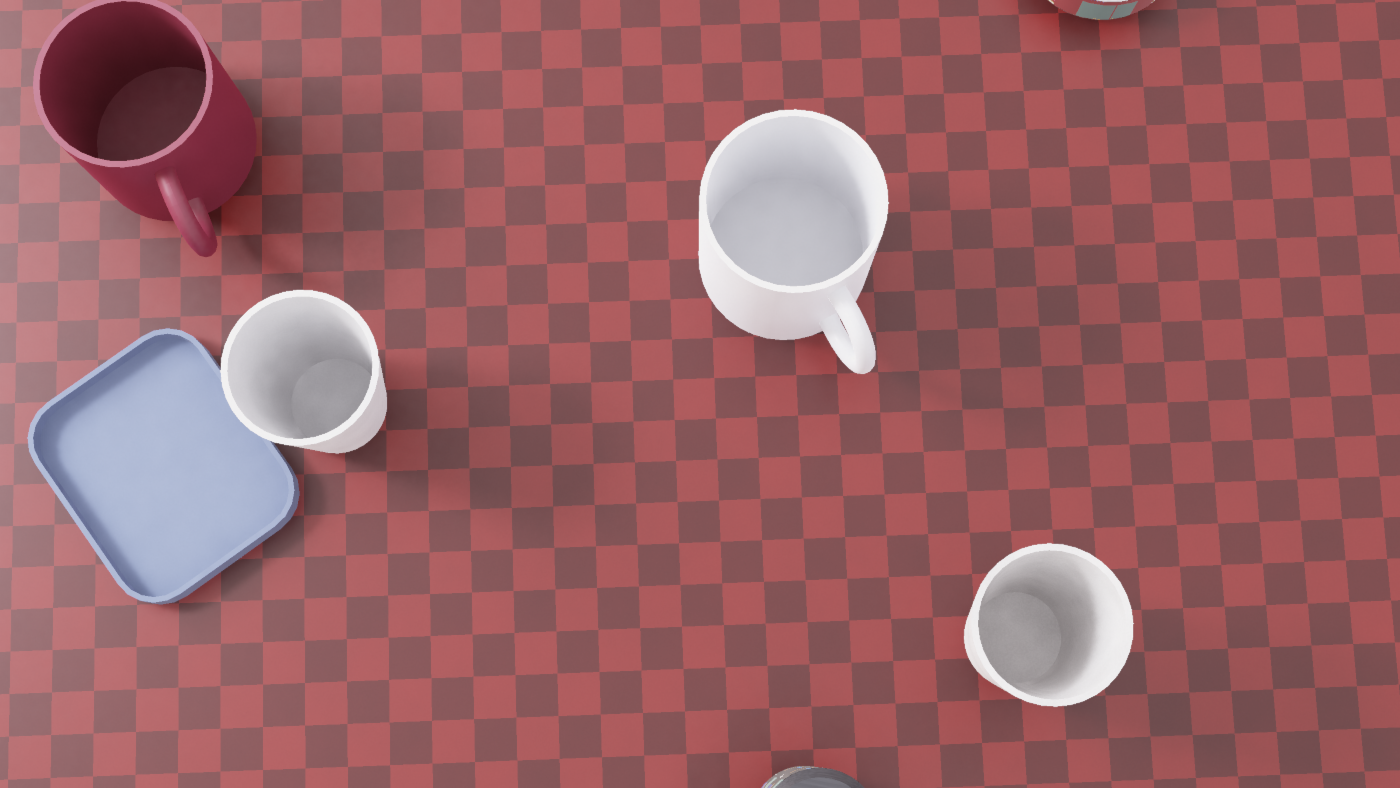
<question>Give the depth of the mug @ x=793, y=230 relative to the camera. Measure in cm.</question>
<answer>~107.7cm.</answer>
<question>What's the camera depth reading for the cup @ x=305, y=373 (cm)?</question>
<answer>~106.4cm.</answer>
<question>How far into the scene is the spot at x=168, y=185, counting from the camera (cm)?</question>
<answer>~99.3cm.</answer>
<question>Not the pixel distance, the real one: how far is the mug @ x=793, y=230 from the tray @ x=161, y=467 (cm)?</question>
<answer>~34.3cm.</answer>
<question>Estimate the true distance between the cup @ x=305, y=373 and the spot at x=666, y=648. Measure in cm.</question>
<answer>~23.1cm.</answer>
